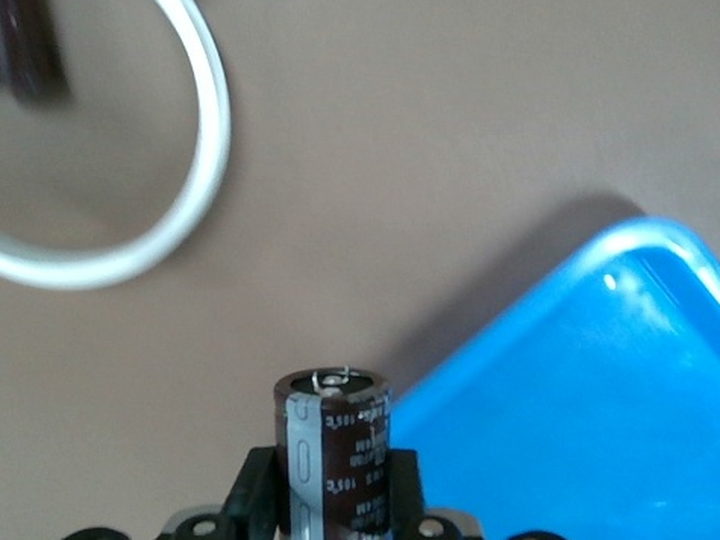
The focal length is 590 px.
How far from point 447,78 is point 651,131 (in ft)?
0.342

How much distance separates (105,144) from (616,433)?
0.317 meters

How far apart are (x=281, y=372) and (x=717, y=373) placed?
244mm

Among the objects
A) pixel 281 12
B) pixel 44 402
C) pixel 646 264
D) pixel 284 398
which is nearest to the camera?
pixel 284 398

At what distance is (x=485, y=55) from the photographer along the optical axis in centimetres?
27.7

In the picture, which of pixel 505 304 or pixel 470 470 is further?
pixel 470 470

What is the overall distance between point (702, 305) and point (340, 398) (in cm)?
23.2

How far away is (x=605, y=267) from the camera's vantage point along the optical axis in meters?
0.305

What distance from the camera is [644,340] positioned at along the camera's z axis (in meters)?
0.317

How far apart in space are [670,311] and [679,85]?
0.116 metres

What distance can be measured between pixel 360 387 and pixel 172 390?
209mm

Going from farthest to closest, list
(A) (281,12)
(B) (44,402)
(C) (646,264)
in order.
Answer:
(B) (44,402) → (C) (646,264) → (A) (281,12)

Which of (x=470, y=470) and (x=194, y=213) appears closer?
(x=194, y=213)

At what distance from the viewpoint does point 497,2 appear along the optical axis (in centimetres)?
27.0

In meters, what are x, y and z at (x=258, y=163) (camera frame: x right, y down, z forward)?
(-0.050, -0.053, 0.292)

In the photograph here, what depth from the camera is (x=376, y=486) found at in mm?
147

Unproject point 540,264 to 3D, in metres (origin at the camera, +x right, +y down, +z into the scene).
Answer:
(0.095, -0.003, 0.307)

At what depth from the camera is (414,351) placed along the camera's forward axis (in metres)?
0.321

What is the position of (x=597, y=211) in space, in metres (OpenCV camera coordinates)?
(0.122, -0.030, 0.299)

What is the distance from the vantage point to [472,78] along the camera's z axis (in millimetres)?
280

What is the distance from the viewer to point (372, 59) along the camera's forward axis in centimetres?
27.8

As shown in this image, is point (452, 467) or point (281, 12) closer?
point (281, 12)

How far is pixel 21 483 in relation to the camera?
346mm
